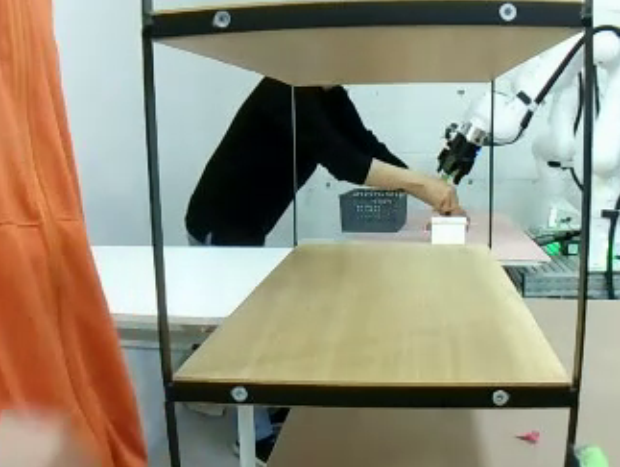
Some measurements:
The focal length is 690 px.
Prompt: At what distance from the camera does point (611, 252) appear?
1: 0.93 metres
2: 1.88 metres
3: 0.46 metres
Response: 2

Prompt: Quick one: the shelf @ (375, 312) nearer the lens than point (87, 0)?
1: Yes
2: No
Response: 1

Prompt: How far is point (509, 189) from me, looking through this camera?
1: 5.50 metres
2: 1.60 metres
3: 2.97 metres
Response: 3

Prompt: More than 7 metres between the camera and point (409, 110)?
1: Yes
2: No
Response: 2

